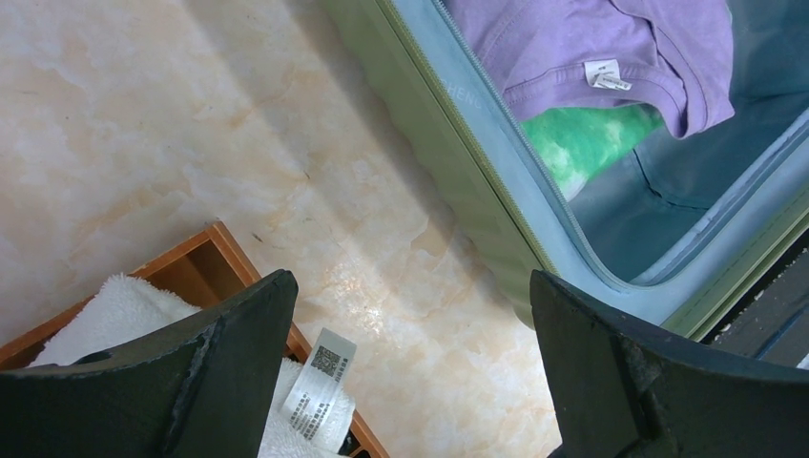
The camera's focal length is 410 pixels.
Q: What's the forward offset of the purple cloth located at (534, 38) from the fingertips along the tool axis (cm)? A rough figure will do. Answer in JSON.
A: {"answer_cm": 19}
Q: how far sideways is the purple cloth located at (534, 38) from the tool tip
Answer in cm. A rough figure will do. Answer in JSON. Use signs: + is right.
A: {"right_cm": 8}
